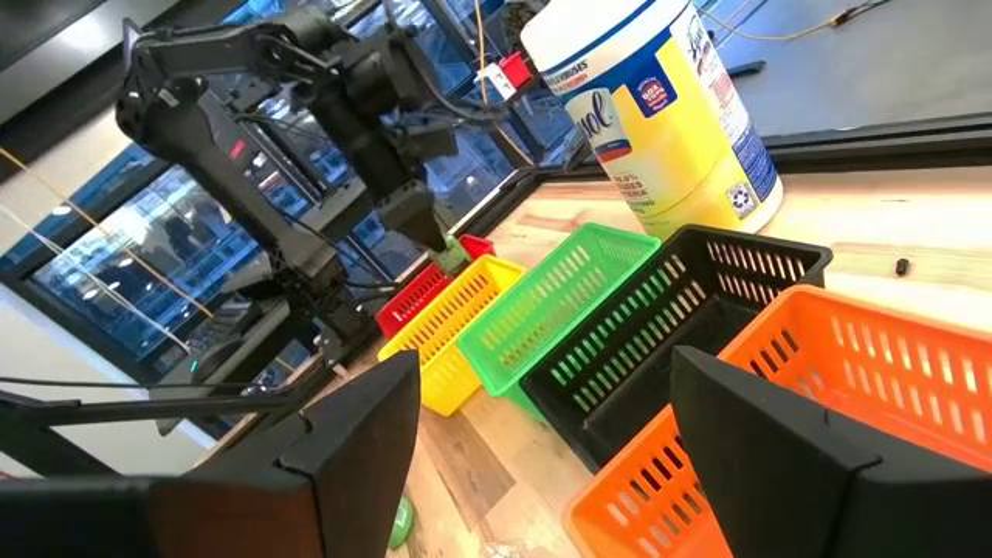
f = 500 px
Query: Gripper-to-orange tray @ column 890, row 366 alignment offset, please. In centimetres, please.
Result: Correction is 14.6 centimetres right and 4.8 centimetres down.
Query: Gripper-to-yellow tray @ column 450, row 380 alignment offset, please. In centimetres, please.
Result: Correction is 6.0 centimetres left and 17.7 centimetres down.
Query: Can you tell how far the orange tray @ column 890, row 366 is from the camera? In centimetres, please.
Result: The orange tray @ column 890, row 366 sits about 20.3 centimetres away.
